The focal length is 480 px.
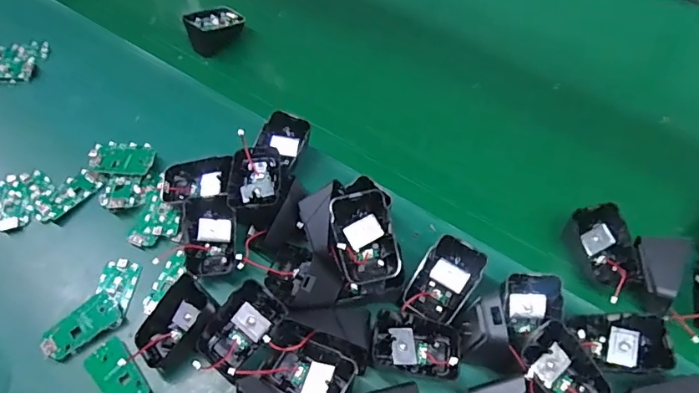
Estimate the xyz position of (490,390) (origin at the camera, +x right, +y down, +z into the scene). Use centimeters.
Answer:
(9.9, 13.8, 33.5)

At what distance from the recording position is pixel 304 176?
47.3cm

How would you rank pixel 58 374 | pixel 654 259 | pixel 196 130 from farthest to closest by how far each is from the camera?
pixel 196 130
pixel 654 259
pixel 58 374

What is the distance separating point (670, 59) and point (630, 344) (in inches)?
17.99

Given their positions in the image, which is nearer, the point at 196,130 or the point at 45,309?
the point at 45,309

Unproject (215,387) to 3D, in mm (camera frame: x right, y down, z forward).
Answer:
(-105, 150, 365)

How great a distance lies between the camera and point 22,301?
0.408 m

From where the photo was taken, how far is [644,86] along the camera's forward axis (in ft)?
2.148

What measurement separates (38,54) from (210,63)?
0.206 m

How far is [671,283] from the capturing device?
1.283 feet

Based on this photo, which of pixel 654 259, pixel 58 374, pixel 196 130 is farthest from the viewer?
pixel 196 130

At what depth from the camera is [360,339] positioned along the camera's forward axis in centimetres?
34.8

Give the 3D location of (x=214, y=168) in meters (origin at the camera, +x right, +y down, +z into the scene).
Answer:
(-0.131, -0.026, 0.463)

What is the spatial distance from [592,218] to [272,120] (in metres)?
0.310

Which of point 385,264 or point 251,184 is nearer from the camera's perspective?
point 385,264

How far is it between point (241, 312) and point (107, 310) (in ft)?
0.383

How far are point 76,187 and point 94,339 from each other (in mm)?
165

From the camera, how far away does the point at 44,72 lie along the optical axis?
57.3 cm

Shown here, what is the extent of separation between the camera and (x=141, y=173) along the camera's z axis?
47.6cm

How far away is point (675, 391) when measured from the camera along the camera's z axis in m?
0.339

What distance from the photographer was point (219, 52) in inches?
24.23

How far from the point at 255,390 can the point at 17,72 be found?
19.12 inches

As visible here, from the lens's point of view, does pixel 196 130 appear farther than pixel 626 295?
Yes
